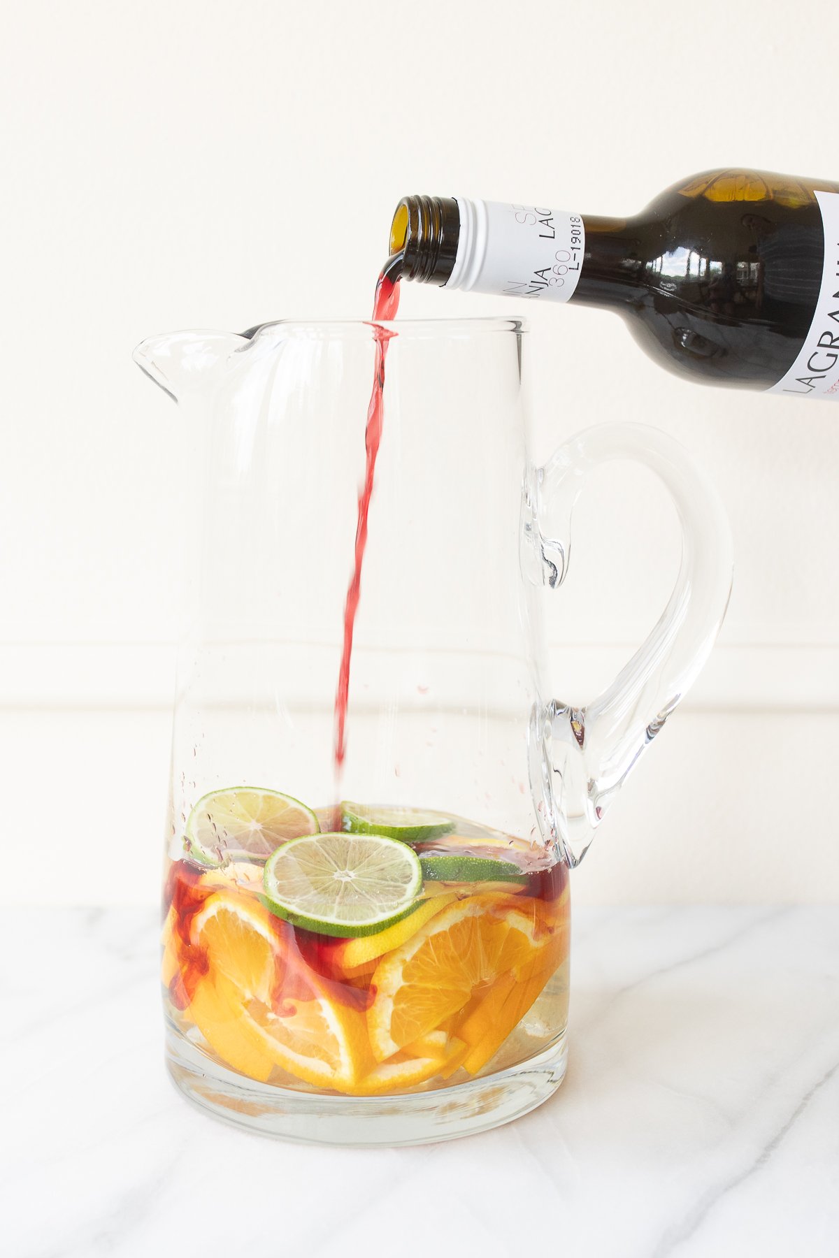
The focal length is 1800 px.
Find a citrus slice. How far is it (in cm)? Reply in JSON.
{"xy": [269, 1000], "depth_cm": 55.1}
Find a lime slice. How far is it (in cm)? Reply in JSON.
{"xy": [342, 883], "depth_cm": 54.5}
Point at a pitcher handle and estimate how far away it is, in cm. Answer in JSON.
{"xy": [657, 666], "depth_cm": 59.4}
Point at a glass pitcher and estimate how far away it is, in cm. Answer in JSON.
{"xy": [443, 727], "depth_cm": 56.8}
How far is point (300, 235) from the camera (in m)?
0.79
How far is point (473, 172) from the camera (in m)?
0.79
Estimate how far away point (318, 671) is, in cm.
56.9
